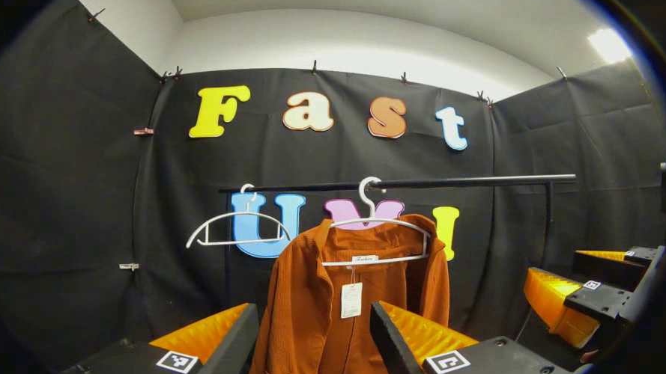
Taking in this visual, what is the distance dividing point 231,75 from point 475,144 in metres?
1.388

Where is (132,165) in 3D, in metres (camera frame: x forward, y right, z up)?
(0.843, -0.945, 0.129)

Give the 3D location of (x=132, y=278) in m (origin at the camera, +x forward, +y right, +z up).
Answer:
(0.744, -0.926, -0.481)

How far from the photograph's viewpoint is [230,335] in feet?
0.288

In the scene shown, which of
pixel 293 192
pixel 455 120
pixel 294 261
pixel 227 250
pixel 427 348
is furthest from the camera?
pixel 455 120

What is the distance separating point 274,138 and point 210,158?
318 millimetres

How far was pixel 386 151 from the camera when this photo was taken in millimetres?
1112

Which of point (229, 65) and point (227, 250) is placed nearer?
point (227, 250)

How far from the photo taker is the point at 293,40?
118.4 cm

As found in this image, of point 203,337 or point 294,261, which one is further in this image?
point 294,261

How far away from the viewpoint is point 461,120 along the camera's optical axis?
1.165m

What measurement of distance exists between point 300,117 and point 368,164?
40.5 cm

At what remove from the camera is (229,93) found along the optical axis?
3.443 ft

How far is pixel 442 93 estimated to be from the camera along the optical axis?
1.185 meters

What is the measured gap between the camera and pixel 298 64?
1.158m

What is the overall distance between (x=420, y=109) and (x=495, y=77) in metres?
0.914

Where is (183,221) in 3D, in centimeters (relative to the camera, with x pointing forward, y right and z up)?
(93.5, -68.5, -17.7)

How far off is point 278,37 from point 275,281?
4.861 feet

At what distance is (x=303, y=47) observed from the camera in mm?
1184

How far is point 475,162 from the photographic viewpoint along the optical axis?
3.722 ft

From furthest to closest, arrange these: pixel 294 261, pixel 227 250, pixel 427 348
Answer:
pixel 227 250 → pixel 294 261 → pixel 427 348

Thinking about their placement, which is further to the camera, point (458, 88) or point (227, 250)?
point (458, 88)

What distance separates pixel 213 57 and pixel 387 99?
1.058 metres
